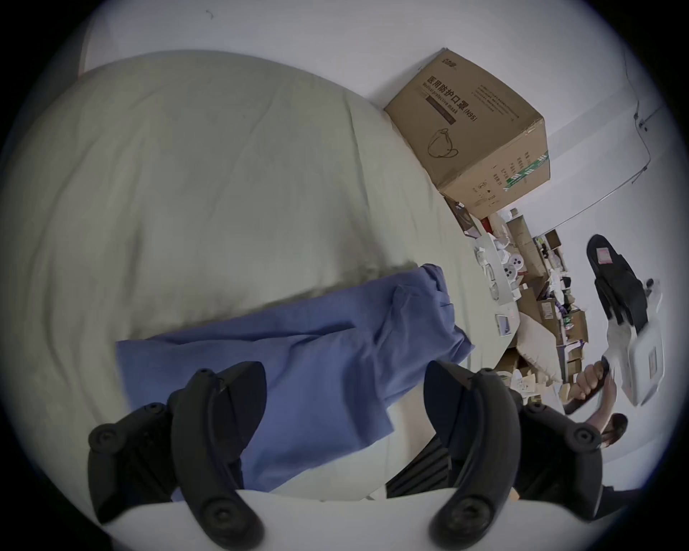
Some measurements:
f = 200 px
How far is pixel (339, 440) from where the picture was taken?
163 mm
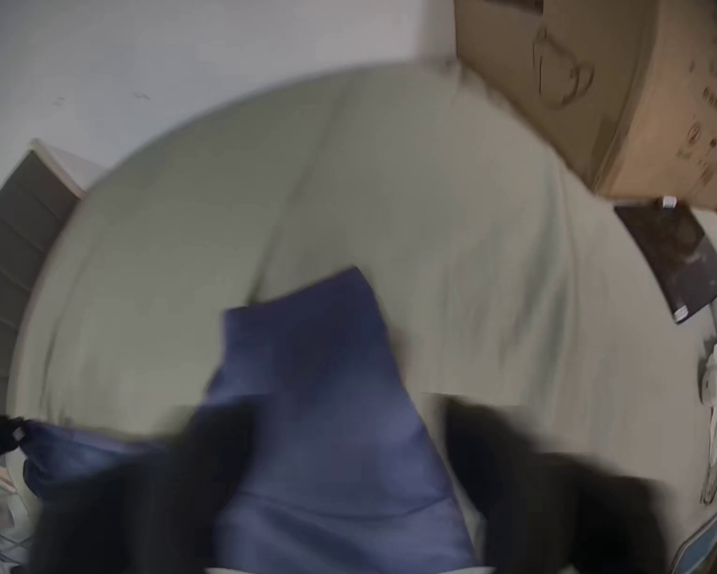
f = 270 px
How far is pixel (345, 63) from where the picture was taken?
568 mm
